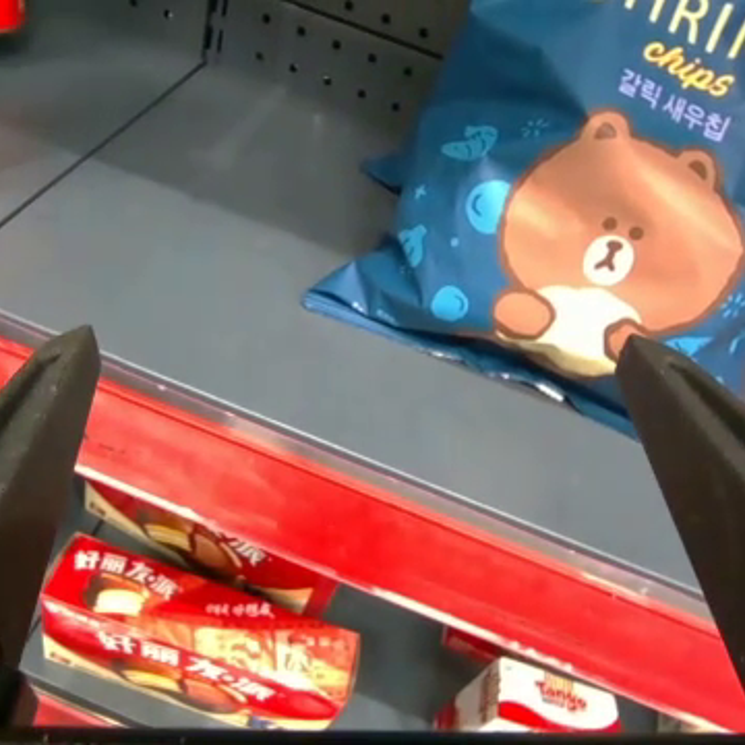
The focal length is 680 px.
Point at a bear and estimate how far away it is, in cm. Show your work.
Pixel: (619, 230)
Edges: (564, 371), (663, 150)
Size in pixels = √((663 - 564)² + (371 - 150)²) = 242 px
Actual size ≈ 9.7 cm
Depth = focal length × actual size / size in pixels = 680 × 9.7 / 242 = 27.3 cm
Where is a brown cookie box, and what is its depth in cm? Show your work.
Pixel: (187, 541)
Edges: (85, 500), (328, 601)
Size in pixels = √((328 - 85)² + (601 - 500)²) = 263 px
Actual size ≈ 24.7 cm
Depth = focal length × actual size / size in pixels = 680 × 24.7 / 263 = 63.9 cm
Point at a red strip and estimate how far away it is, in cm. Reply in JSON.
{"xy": [352, 530], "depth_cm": 26.1}
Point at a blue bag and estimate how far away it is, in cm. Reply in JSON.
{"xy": [615, 168], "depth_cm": 26.1}
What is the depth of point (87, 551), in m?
0.530
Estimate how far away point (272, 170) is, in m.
0.400
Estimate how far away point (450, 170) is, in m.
0.287
